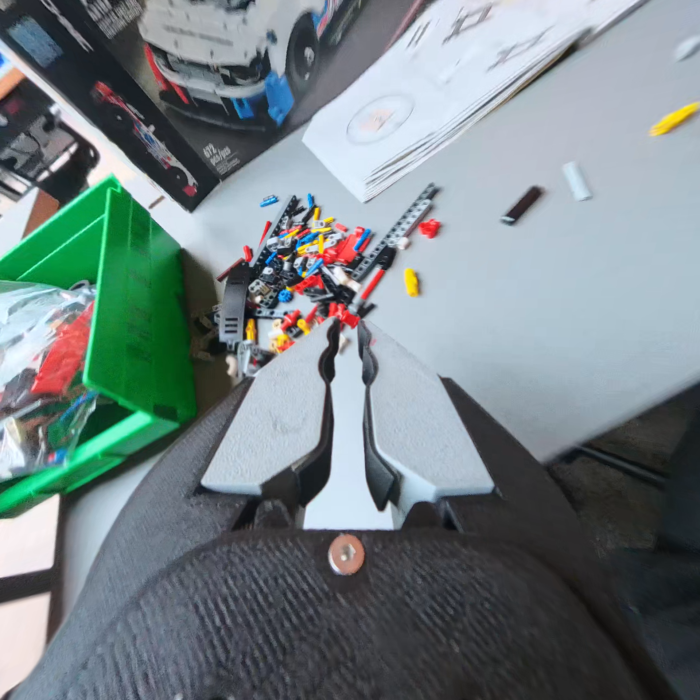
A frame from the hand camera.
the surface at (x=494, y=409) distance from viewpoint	18.9 cm
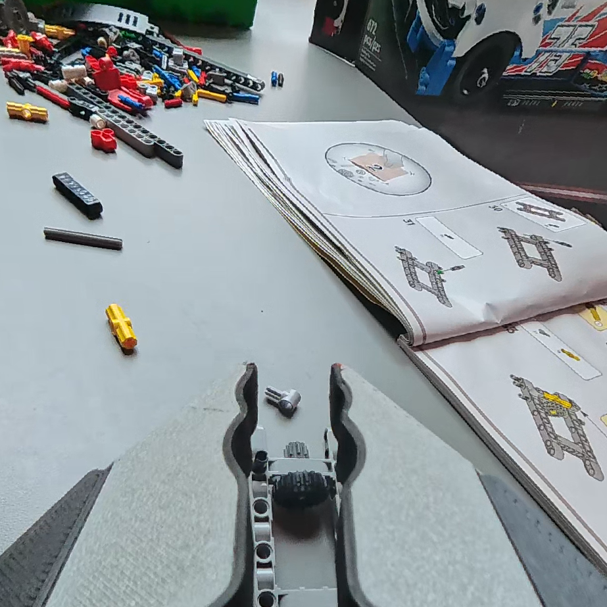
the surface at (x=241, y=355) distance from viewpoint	25.2 cm
